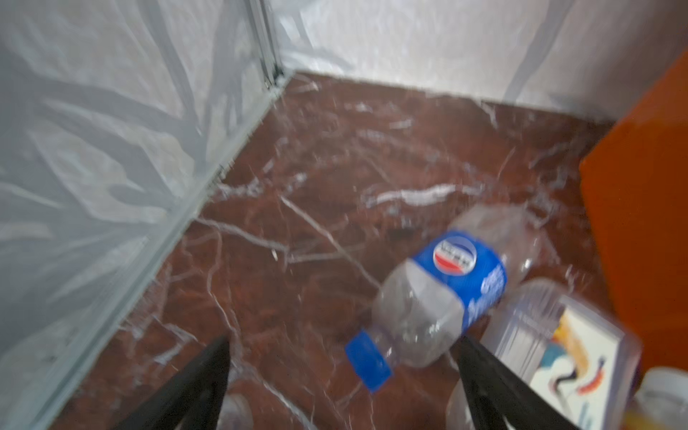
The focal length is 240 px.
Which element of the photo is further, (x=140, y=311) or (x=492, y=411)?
(x=140, y=311)

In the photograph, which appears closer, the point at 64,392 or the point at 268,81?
the point at 64,392

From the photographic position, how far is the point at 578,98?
0.34 metres

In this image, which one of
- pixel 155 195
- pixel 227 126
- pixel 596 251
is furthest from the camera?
pixel 227 126

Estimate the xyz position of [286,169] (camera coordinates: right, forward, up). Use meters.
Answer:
(-0.066, 0.281, 0.048)

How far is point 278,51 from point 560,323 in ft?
1.57

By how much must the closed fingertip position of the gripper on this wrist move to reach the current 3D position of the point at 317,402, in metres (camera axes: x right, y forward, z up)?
(-0.017, 0.074, -0.072)

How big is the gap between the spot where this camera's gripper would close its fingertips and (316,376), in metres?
0.10

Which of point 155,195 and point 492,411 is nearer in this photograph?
point 492,411

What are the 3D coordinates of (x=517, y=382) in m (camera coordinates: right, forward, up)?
(0.050, 0.068, -0.045)

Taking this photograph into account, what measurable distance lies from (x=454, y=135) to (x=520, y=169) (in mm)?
83

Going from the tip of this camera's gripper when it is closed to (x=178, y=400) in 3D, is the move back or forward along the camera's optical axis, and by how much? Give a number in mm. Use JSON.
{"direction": "back", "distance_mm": 27}

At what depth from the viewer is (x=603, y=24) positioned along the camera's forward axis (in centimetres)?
27.9

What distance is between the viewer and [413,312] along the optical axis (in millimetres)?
152

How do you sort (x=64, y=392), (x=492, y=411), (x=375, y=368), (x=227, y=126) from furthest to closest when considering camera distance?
(x=227, y=126), (x=64, y=392), (x=375, y=368), (x=492, y=411)

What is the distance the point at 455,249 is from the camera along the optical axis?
0.17m

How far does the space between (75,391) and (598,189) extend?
47.6 centimetres

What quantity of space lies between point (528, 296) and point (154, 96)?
0.38 meters

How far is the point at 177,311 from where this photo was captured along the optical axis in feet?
0.66

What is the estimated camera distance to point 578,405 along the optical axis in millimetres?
117

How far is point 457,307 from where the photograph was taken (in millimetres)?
148

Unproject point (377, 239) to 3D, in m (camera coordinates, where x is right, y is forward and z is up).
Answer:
(0.034, 0.233, -0.023)

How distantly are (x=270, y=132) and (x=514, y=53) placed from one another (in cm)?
34.0

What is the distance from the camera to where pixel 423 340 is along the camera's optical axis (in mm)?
147

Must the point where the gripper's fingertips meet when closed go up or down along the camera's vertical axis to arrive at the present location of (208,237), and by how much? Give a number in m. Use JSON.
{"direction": "up", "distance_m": 0.029}

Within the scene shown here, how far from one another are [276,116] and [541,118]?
0.36 metres

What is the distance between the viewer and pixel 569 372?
12.4 cm
